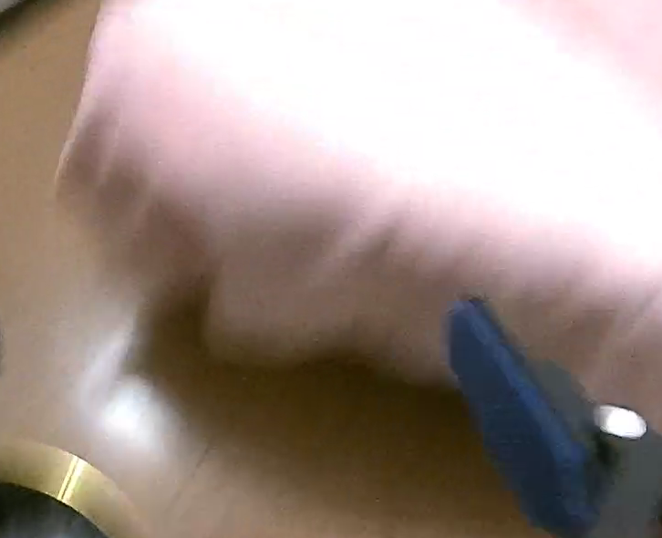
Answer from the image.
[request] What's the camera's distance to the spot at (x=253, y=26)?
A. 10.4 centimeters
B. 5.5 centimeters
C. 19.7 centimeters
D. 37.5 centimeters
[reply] D.
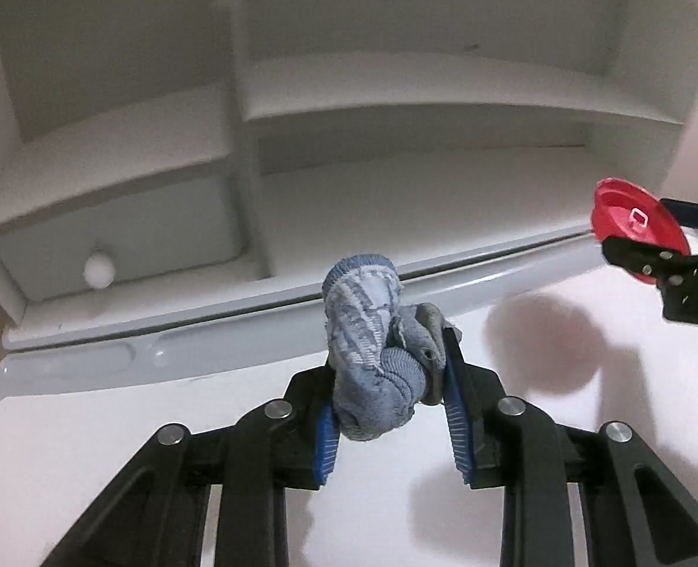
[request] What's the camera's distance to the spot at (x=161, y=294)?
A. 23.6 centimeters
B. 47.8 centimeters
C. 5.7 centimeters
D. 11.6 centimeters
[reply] A.
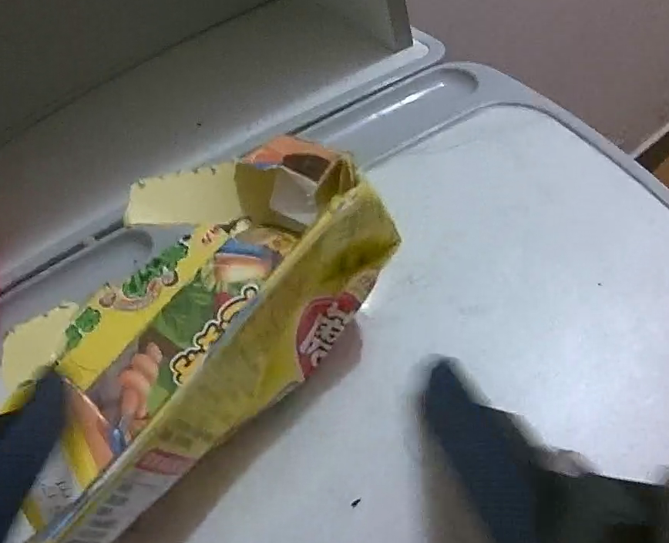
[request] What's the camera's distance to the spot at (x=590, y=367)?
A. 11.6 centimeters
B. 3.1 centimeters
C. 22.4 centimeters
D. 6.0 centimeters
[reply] A.
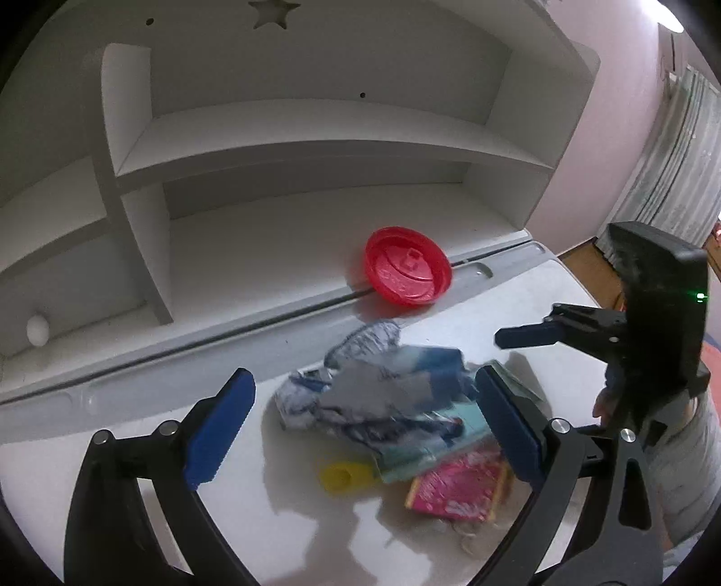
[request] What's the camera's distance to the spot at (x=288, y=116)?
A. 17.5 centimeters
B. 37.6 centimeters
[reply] A.
